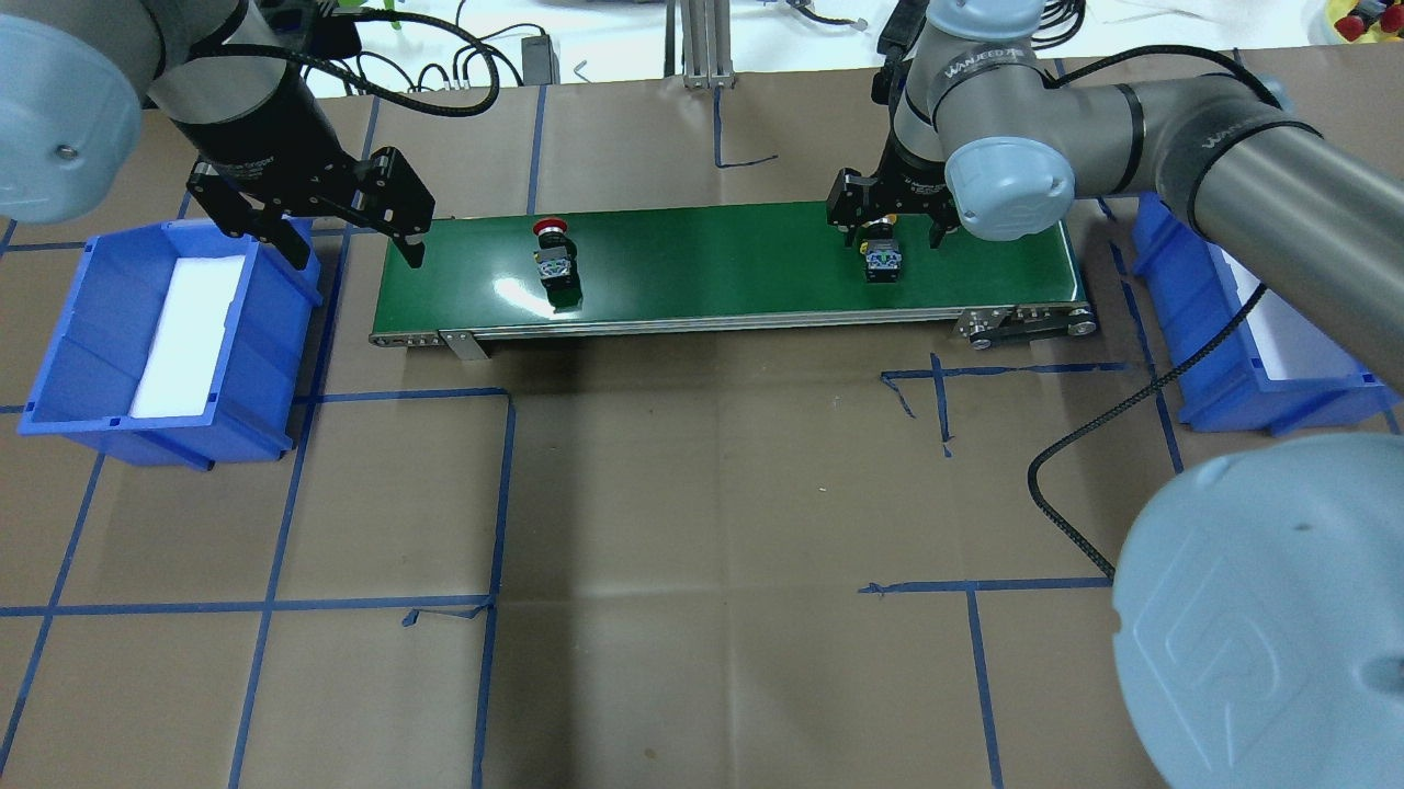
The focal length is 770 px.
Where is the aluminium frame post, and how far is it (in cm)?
(706, 33), 98.7 cm
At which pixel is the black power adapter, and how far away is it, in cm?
(541, 65), 120.9 cm
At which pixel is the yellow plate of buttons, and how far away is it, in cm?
(1355, 21), 112.6 cm
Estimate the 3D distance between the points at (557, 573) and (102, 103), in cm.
59.1
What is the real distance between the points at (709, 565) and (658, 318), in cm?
27.4
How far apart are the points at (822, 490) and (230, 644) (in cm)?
63.9
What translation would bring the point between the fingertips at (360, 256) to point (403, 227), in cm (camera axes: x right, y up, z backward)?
5.3, 1.2, 5.0
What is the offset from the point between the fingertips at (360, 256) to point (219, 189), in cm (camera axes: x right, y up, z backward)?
-5.9, 3.2, 7.9
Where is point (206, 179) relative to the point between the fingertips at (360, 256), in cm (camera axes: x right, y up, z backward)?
-6.2, 3.6, 8.8
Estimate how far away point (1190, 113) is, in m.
0.489
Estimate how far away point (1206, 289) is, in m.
0.791
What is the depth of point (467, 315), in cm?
86.3
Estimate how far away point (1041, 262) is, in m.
0.846
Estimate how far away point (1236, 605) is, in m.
0.225
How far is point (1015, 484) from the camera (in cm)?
81.2
